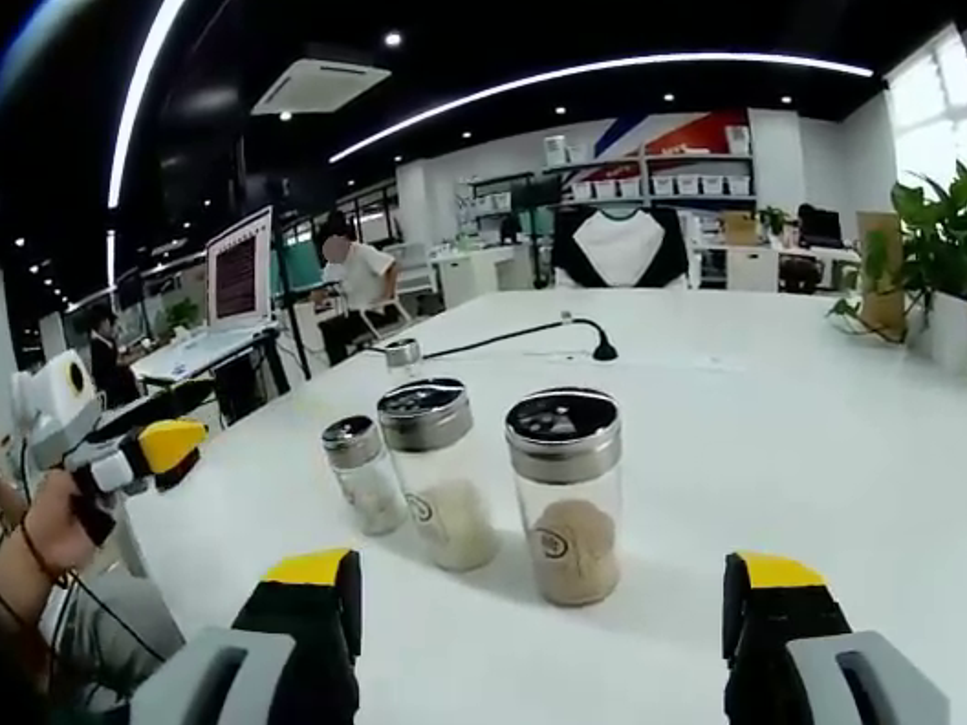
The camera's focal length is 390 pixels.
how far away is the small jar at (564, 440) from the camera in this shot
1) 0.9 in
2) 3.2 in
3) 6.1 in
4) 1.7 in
3

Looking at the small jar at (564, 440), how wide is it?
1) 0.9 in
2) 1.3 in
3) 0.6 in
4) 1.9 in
4

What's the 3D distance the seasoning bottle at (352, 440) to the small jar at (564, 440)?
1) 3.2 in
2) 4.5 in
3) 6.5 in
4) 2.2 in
3

